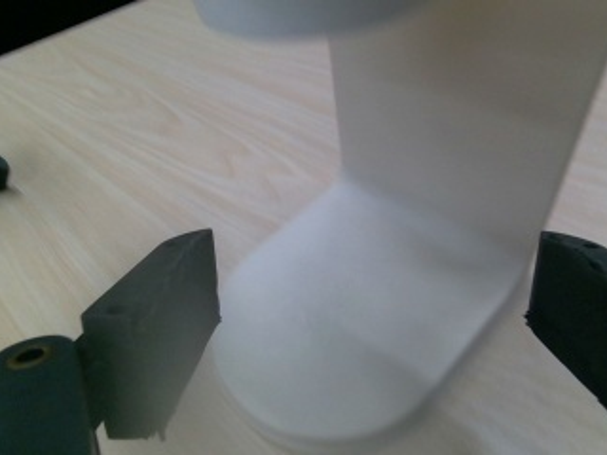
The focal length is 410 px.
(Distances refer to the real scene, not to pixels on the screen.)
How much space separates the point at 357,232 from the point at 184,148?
15.6 centimetres

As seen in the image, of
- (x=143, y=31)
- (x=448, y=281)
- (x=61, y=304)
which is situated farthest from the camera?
(x=143, y=31)

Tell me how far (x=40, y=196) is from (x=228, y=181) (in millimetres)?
131

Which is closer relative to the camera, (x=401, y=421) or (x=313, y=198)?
(x=401, y=421)

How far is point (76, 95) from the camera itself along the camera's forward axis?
1.251ft

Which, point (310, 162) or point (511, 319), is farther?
point (310, 162)

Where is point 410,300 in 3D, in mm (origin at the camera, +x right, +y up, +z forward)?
(45, -31, 169)

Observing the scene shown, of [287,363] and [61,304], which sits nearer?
[287,363]

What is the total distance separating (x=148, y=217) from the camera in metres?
0.250

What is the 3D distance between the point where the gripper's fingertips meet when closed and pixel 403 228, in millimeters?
89

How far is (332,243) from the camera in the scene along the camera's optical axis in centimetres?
19.7

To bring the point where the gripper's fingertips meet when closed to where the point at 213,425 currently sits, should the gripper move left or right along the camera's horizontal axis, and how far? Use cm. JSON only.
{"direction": "left", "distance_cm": 5.2}

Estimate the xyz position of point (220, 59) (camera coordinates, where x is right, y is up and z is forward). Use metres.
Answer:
(-0.075, 0.155, 0.388)

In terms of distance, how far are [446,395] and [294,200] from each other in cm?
13.2

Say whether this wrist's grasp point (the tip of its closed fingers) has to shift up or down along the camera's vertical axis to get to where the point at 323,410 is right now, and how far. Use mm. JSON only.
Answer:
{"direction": "down", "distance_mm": 58}

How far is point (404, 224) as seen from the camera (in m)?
0.196

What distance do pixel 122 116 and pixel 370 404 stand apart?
0.994 feet

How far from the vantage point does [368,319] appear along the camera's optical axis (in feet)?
0.547

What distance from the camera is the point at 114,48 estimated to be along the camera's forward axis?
0.444 meters

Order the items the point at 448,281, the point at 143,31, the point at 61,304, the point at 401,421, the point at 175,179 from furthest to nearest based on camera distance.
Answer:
1. the point at 143,31
2. the point at 175,179
3. the point at 61,304
4. the point at 448,281
5. the point at 401,421

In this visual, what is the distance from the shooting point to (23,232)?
0.264m

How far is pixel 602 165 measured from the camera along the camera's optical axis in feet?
0.706

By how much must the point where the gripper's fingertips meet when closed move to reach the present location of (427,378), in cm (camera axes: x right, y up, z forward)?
(2.7, -4.8, 3.5)

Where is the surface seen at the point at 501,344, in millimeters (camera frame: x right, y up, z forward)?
(79, -46, 157)

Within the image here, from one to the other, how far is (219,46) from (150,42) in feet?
0.280

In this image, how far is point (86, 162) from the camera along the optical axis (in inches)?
12.06
